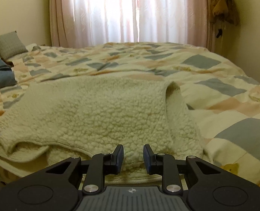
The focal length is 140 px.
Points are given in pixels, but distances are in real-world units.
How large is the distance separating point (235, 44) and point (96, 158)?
2.29m

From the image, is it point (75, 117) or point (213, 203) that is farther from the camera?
point (75, 117)

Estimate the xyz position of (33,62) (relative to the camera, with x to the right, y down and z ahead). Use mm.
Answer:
(-812, -380, 917)

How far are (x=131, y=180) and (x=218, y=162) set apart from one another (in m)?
0.12

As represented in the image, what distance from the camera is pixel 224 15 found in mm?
1213

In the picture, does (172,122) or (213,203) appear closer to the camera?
(213,203)

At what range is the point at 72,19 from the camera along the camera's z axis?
1.75 m

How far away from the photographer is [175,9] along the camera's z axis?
1.55 m

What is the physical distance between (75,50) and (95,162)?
1437 mm

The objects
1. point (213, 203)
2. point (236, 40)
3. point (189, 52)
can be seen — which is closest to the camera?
point (213, 203)

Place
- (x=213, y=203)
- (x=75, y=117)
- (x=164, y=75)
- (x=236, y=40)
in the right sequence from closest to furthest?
(x=213, y=203)
(x=75, y=117)
(x=164, y=75)
(x=236, y=40)

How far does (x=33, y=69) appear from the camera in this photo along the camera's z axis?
0.78 meters

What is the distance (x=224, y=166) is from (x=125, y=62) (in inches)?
24.77

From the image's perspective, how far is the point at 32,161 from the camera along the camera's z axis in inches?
6.61

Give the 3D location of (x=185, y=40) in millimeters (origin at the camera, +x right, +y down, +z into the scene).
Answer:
(813, -976, 1777)

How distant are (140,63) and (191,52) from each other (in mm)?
295

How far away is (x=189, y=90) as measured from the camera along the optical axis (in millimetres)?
368

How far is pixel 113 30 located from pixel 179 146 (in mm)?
2052

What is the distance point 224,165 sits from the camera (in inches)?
5.76

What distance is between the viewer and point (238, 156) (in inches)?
5.83

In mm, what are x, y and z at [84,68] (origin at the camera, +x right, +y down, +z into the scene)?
(-222, -184, 634)

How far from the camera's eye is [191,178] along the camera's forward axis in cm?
6.8
